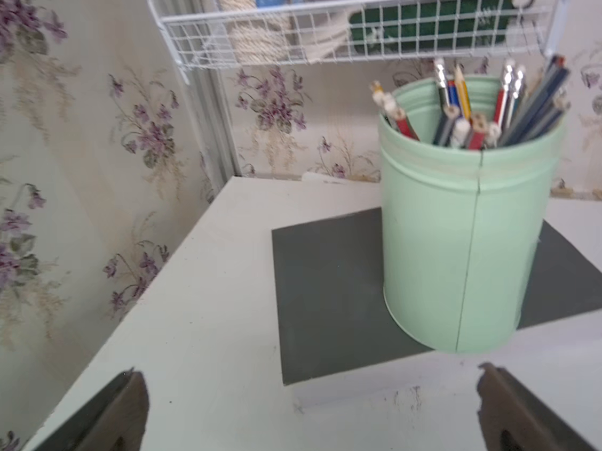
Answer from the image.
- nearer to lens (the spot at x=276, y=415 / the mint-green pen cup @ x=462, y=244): The mint-green pen cup @ x=462, y=244
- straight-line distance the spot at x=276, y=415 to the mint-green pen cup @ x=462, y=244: 195 mm
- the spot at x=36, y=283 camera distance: 360 mm
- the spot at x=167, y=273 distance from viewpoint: 438 mm
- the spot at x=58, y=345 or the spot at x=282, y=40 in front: The spot at x=282, y=40
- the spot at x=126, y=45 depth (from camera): 417 mm
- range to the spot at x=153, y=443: 301 mm
